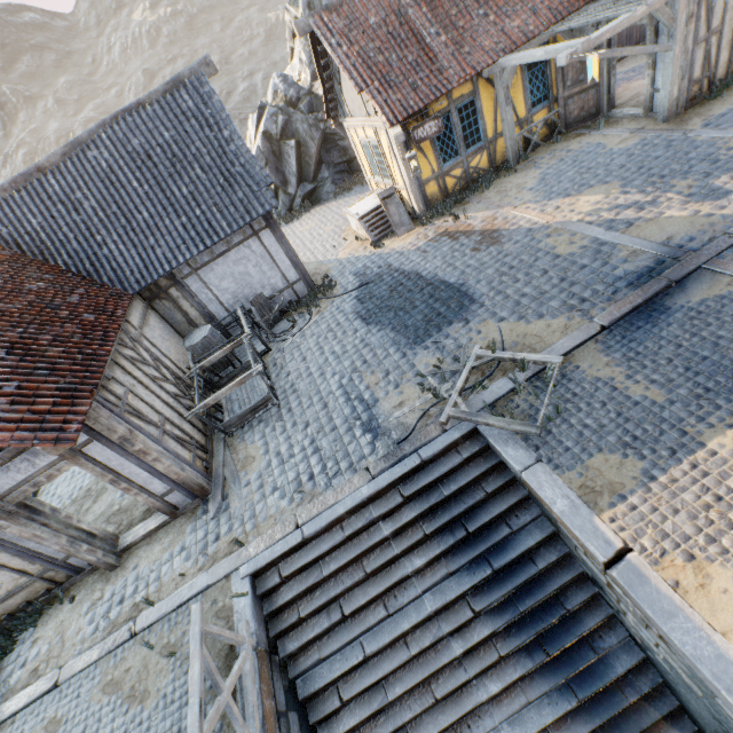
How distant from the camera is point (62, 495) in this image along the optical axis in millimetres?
9742

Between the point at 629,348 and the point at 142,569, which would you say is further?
the point at 142,569

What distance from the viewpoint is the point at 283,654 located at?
551 centimetres

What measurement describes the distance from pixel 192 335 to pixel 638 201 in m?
11.5

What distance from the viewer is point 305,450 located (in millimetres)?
7168

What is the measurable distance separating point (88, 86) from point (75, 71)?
287 inches

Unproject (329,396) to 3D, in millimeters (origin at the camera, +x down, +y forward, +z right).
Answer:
(659, 7961, -809)

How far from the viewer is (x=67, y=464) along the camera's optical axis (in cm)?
595

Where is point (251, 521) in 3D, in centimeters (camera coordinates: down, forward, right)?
(277, 653, -205)

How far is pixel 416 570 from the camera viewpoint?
5637 mm

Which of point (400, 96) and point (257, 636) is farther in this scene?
point (400, 96)

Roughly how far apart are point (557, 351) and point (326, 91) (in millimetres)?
11675

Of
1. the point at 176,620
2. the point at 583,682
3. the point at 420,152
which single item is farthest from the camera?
the point at 420,152

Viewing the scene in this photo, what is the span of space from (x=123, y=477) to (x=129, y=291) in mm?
4829

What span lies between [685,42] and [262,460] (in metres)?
13.9

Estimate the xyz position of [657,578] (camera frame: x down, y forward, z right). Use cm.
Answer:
(222, 382, 304)

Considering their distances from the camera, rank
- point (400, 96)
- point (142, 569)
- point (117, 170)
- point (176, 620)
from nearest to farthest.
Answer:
point (176, 620) < point (142, 569) < point (117, 170) < point (400, 96)

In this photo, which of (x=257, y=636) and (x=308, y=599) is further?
(x=308, y=599)

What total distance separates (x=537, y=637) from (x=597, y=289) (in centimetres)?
589

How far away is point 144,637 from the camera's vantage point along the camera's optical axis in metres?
5.84

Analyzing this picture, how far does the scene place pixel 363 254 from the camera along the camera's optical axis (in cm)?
1212

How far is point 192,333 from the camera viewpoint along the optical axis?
10344 millimetres

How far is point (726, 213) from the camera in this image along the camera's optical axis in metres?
6.81
